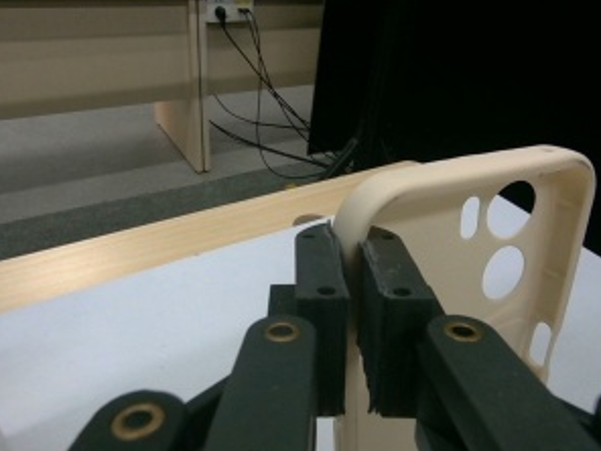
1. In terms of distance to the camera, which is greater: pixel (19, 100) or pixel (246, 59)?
pixel (246, 59)
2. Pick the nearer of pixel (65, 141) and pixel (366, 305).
pixel (366, 305)
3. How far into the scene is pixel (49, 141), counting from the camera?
6.6 feet
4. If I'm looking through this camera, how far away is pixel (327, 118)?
5.3 feet
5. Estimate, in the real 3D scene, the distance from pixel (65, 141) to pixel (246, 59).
3.2 feet
